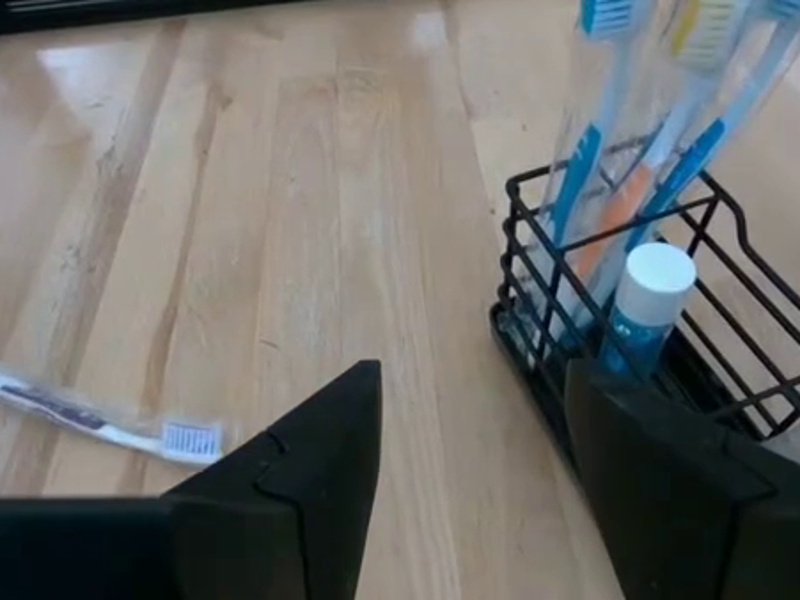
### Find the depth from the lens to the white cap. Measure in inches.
7.5

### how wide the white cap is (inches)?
0.8

